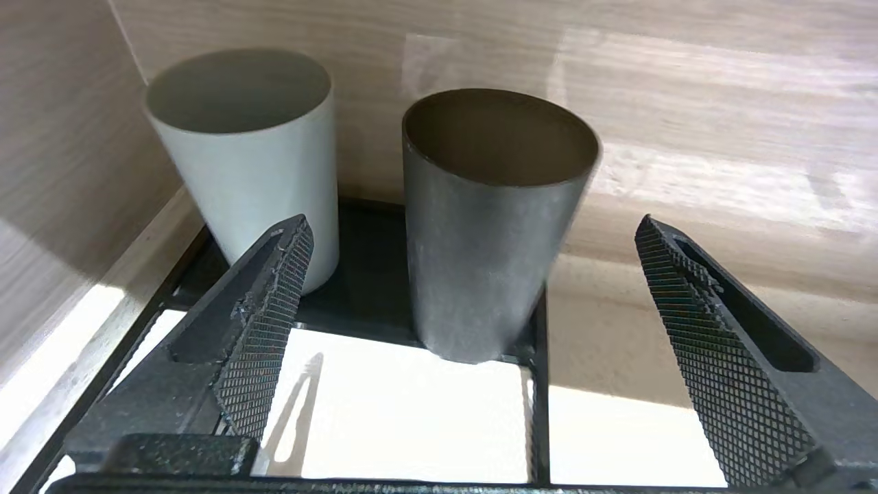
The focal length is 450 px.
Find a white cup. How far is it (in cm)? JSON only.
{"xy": [247, 158], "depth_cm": 17.5}
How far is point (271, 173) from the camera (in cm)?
18.6
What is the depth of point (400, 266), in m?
0.27
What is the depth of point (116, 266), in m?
0.28
